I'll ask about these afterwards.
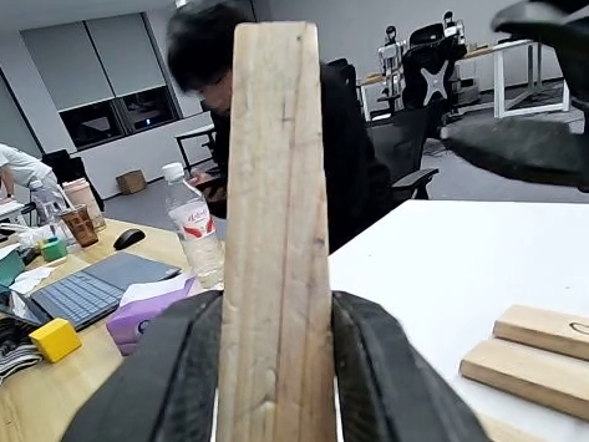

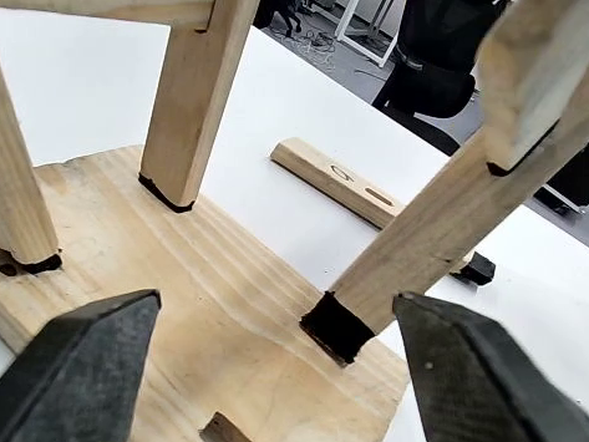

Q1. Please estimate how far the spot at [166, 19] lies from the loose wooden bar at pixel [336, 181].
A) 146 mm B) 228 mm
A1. B

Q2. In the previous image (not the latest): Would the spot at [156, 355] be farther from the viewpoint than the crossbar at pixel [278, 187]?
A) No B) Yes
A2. A

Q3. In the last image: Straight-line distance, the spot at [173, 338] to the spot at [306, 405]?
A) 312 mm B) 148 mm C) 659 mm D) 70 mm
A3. D

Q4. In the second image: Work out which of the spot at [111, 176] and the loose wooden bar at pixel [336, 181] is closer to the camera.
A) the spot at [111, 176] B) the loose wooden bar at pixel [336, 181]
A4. A

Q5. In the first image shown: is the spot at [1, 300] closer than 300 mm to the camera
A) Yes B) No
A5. B

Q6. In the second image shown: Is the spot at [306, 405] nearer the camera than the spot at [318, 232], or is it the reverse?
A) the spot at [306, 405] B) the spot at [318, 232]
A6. A

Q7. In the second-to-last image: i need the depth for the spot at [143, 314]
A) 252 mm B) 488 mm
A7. B

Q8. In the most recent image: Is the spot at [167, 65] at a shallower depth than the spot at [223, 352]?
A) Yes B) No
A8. B

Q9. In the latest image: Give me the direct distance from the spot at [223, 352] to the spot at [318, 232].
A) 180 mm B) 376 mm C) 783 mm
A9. A

